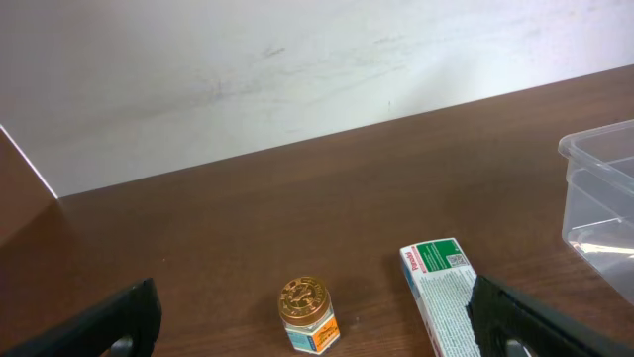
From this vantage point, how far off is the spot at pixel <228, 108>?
60.2 cm

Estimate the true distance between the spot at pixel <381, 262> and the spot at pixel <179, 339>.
20.6 cm

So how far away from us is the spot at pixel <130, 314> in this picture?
8.0 cm

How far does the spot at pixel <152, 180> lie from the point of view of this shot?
63.6 cm

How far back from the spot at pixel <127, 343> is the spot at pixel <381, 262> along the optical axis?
24.5 cm

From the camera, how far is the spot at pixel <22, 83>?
56.2 cm

